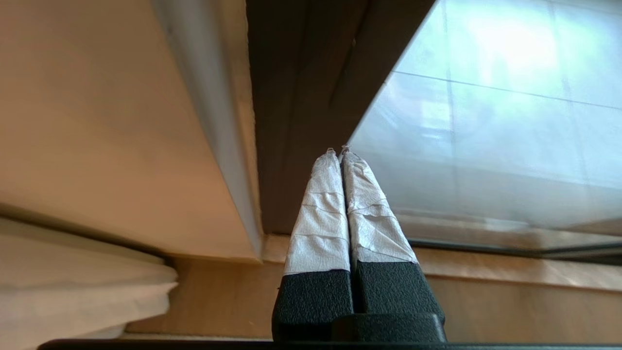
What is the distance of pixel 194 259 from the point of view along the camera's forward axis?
1.05 metres

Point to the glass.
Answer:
(486,121)
